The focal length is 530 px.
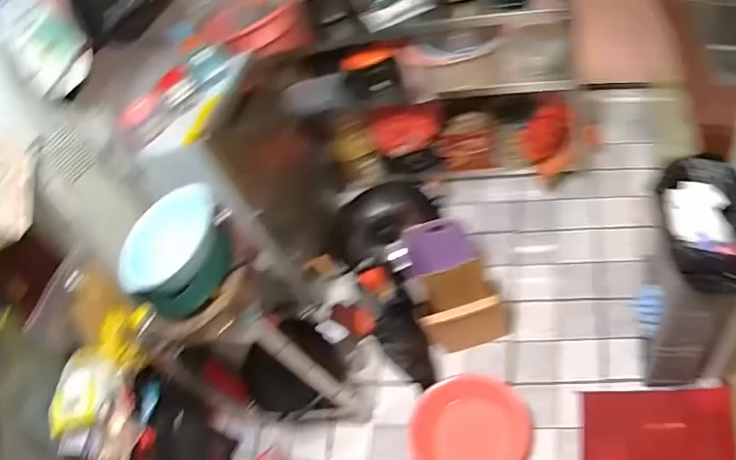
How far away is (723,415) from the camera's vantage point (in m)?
1.146

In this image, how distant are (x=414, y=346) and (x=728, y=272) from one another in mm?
930

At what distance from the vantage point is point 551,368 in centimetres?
148.8

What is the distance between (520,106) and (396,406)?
107.3 cm

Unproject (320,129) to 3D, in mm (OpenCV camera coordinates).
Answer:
(-185, -365, 1944)

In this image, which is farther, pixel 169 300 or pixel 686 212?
pixel 169 300

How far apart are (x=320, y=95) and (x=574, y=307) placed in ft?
3.779

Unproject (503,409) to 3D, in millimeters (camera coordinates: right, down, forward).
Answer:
(348, 481, 1331)

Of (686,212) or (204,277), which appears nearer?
(686,212)

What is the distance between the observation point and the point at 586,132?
1.697m

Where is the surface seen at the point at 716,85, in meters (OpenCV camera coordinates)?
(0.844, -0.394, 1.095)

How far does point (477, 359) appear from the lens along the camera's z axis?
1576 mm

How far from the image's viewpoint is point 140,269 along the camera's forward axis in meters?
1.115

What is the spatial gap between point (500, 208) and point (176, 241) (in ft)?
3.762

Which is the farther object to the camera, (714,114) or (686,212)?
(714,114)

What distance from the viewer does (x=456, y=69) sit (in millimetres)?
1749

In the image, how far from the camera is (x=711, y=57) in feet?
3.619

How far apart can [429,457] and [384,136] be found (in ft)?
3.701

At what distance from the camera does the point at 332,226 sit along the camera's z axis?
6.770 feet

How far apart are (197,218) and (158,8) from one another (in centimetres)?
79.6

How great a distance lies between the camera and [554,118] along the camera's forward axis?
67.18 inches
